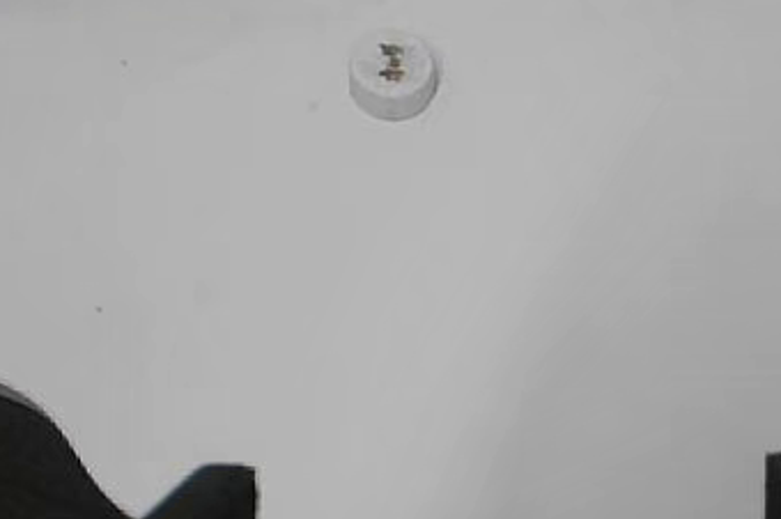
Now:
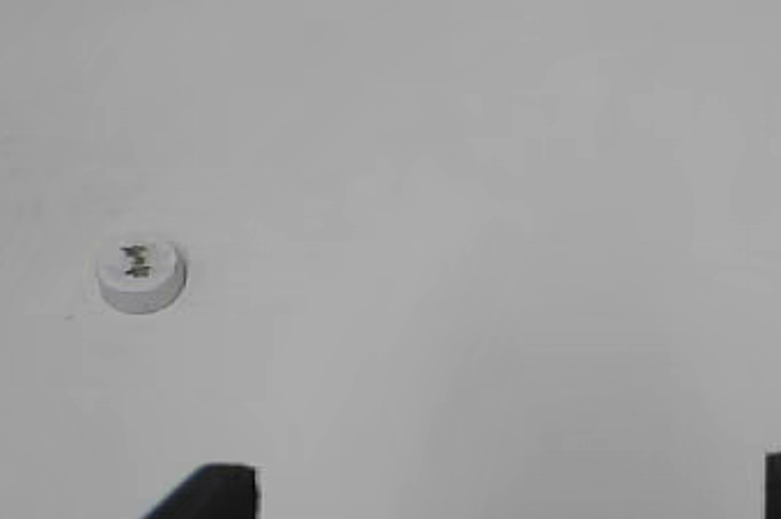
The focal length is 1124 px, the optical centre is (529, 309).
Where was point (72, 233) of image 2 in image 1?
[333, 15]
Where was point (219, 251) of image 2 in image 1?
[475, 68]
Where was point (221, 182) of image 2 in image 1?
out of view
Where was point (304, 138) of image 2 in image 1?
out of view
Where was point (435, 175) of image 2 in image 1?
[718, 32]
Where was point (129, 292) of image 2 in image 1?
[378, 95]
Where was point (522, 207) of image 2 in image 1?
out of view
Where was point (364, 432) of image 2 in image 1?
[582, 301]
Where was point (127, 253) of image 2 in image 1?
[384, 51]
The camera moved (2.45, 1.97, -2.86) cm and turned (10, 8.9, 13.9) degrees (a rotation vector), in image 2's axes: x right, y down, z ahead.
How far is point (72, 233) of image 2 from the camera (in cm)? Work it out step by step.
Match in image 1: (333, 15)
Lens distortion: small
Without the rotation = (333, 15) rotated by (-10, -8.9, -13.9) degrees = (112, 285)
Disparity in y = 285 - 233 = 52 px
Pixels from centre = 285 - 309 = -24 px
Depth = (focal length * move down - pixels from centre * move ahead) / disparity = (1124 * 1.97 - (-24) * (-2.86)) / 52 = (2214.28 - 68.64) / 52 = 2145.64 / 52 = 41.3 cm
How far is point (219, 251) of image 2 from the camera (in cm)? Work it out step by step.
Match in image 1: (475, 68)
Lens distortion: small
Without the rotation = (475, 68) rotated by (-10, -8.9, -13.9) degrees = (268, 304)
Disparity in y = 304 - 251 = 53 px
Pixels from centre = 304 - 309 = -5 px
Depth = (focal length * move down - pixels from centre * move ahead) / disparity = (1124 * 1.97 - (-5) * (-2.86)) / 53 = (2214.28 - 14.3) / 53 = 2199.98 / 53 = 41.5 cm
